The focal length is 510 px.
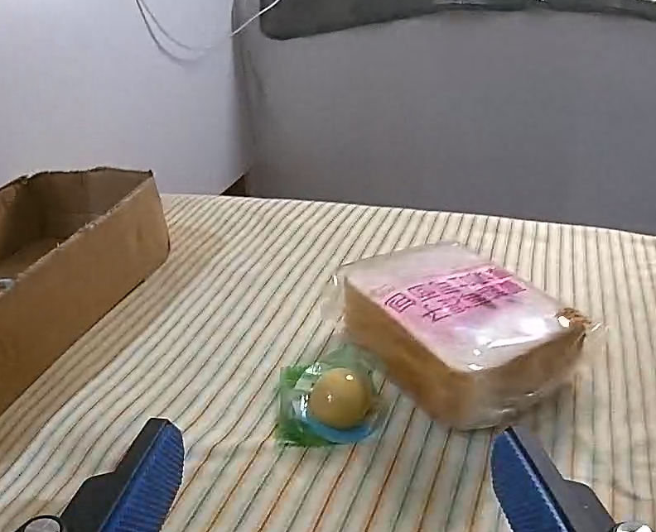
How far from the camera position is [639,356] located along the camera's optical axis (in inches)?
9.04

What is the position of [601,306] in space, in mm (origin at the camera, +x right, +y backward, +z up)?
(161, -269, -22)

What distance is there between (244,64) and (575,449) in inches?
30.88

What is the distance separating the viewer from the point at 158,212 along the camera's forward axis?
335mm

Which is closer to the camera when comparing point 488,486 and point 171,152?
point 488,486

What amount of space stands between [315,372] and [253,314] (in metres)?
0.068

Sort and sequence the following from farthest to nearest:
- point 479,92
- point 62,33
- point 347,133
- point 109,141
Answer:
point 347,133
point 479,92
point 109,141
point 62,33

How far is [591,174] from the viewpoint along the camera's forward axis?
714 millimetres

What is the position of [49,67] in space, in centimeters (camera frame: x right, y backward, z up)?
(-28.5, -44.0, 20.8)

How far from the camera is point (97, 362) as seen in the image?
26.2cm

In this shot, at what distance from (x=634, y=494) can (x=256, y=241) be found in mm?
290

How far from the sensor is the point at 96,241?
277 millimetres

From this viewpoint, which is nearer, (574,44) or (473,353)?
(473,353)

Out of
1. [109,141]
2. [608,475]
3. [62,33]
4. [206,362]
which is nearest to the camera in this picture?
[608,475]

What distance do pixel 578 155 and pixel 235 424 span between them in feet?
2.269

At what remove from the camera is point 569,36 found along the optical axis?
62.0 cm

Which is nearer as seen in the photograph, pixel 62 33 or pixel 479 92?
pixel 62 33

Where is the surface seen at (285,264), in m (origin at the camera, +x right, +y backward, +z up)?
(-0.028, -0.334, 0.001)

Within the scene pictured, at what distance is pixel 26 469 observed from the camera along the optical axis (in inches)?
7.68

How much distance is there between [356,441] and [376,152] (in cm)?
67.0

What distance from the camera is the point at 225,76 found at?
2.530 feet

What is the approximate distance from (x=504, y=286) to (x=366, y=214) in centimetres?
16.9

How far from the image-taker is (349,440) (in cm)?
20.5
